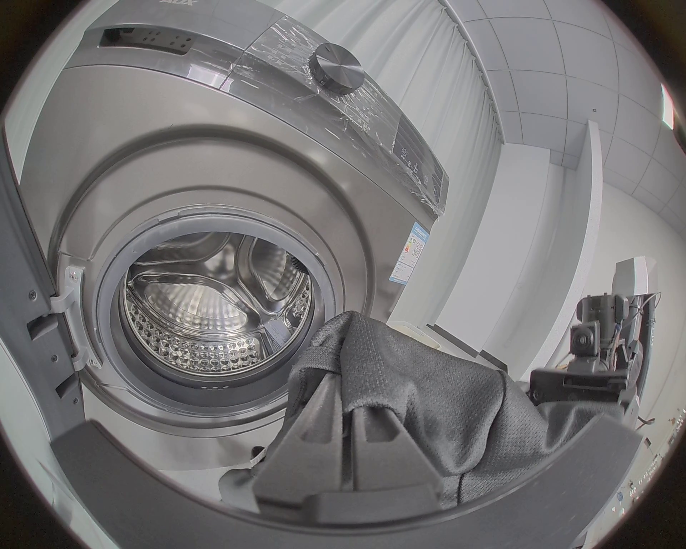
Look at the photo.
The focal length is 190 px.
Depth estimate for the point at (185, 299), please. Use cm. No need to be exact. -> 38 cm
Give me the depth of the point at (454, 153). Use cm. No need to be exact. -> 115 cm
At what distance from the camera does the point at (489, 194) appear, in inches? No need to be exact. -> 74 in
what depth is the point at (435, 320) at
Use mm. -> 2231 mm
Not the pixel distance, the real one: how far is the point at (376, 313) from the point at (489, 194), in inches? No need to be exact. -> 104 in
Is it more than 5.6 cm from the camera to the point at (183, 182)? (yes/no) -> Yes
